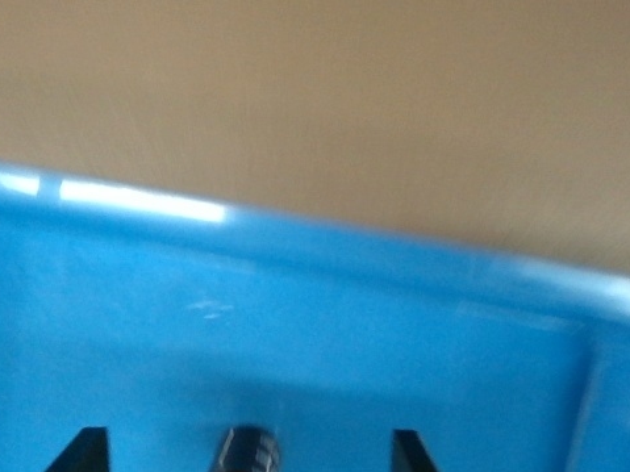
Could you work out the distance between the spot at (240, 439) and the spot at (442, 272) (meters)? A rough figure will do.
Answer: 0.11
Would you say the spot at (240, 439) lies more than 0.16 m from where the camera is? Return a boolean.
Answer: true
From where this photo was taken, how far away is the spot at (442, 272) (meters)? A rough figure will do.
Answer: 0.20
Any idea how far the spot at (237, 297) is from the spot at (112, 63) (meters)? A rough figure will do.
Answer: 0.11
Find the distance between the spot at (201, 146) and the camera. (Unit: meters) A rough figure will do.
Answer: 0.22
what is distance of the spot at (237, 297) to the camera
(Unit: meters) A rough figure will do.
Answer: 0.22
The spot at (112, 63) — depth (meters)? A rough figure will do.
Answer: 0.22
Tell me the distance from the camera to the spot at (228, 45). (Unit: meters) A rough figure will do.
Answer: 0.22
